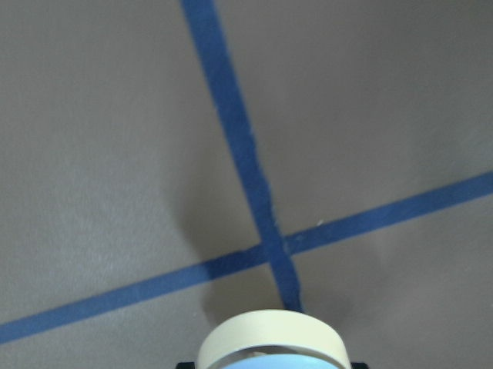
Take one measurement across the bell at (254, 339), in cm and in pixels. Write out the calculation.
Real size ~ 5.2 cm
Edges: (205, 339), (341, 339)
Size in the image = 341 - 205 = 136 px
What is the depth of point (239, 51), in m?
0.124
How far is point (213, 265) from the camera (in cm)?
16.1
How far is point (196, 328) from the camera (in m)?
0.173
